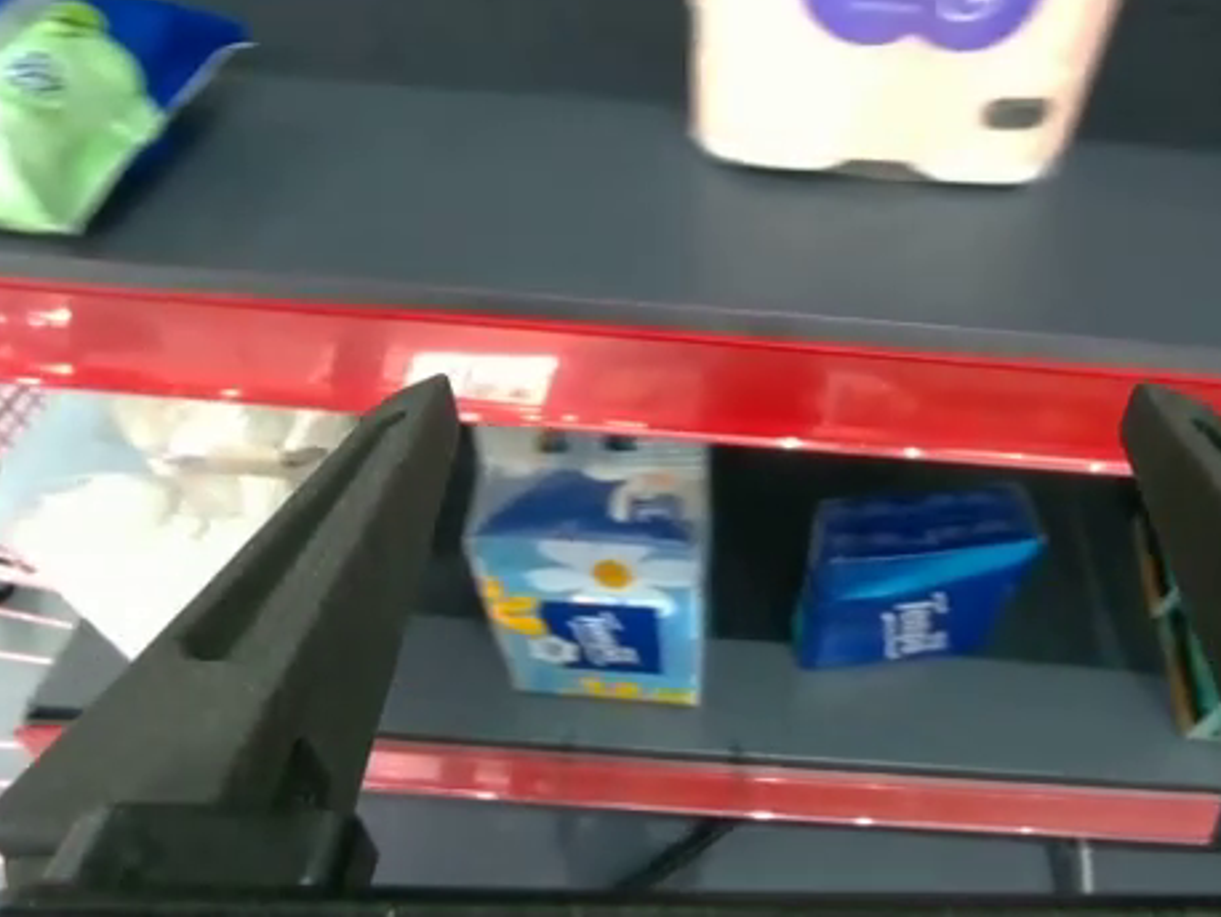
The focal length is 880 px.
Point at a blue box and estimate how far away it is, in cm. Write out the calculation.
Position in the image: (910, 585)
Endpoints: (803, 586), (1034, 563)
Size in pixels = √((1034 - 803)² + (586 - 563)²) = 232 px
True size ≈ 15.6 cm
Depth = focal length × true size / size in pixels = 880 × 15.6 / 232 = 59.2 cm
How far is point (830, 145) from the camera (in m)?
0.351
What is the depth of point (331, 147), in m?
0.372
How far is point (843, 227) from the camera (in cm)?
34.6
